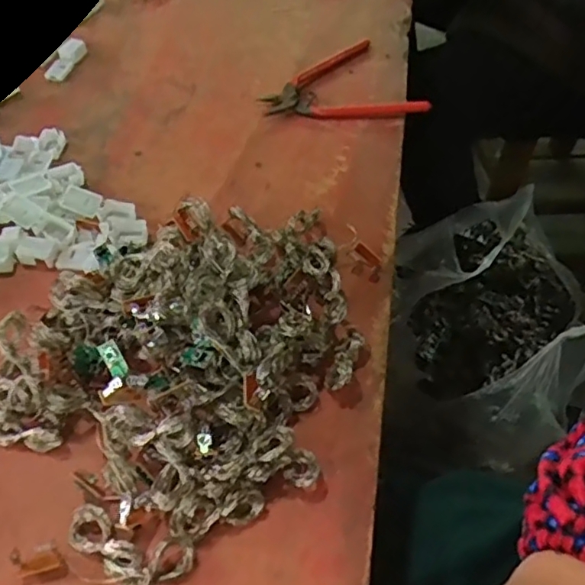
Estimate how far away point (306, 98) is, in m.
0.556
